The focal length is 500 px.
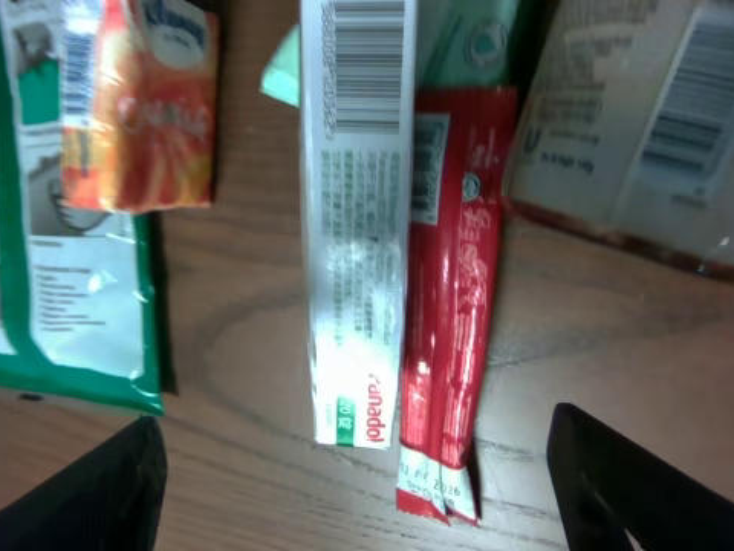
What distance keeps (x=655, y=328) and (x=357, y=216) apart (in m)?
0.105

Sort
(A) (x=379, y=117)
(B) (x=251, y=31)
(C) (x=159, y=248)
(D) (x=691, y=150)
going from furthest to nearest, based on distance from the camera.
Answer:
(C) (x=159, y=248)
(B) (x=251, y=31)
(A) (x=379, y=117)
(D) (x=691, y=150)

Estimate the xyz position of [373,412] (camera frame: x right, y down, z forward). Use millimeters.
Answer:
(2, 39, 143)

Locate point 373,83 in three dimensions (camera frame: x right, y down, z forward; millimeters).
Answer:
(1, -44, 112)

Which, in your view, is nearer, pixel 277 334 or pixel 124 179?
pixel 124 179

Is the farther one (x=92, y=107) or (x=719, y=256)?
(x=92, y=107)

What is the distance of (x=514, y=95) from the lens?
13.7 cm

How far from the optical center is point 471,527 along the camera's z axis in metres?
0.189

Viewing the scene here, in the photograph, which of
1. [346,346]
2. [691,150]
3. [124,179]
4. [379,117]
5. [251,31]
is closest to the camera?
[691,150]

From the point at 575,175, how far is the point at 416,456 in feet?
0.379

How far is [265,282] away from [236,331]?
1.03 inches

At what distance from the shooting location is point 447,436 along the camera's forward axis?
166 millimetres

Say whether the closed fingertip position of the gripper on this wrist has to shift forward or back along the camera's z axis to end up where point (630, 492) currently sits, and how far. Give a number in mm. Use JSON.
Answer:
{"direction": "back", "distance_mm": 25}

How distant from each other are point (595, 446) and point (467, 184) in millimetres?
83

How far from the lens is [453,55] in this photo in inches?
5.51

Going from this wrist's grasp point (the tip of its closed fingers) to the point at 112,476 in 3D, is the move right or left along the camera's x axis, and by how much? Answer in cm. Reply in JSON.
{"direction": "left", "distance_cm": 3.4}

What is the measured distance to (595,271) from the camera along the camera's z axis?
163mm

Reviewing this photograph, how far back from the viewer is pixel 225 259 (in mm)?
204

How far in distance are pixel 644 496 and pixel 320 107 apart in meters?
0.097

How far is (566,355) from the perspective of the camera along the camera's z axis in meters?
0.169

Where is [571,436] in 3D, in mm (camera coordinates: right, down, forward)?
(35, 28, 87)

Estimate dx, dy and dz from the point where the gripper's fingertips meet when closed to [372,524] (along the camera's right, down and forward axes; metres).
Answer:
(0.006, 0.067, 0.107)

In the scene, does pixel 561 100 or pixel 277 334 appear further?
pixel 277 334

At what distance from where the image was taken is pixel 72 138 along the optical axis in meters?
0.153

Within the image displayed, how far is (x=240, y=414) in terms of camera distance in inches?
8.41

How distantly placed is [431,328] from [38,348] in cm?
18.8

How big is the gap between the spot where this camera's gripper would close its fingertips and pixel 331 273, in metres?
0.050
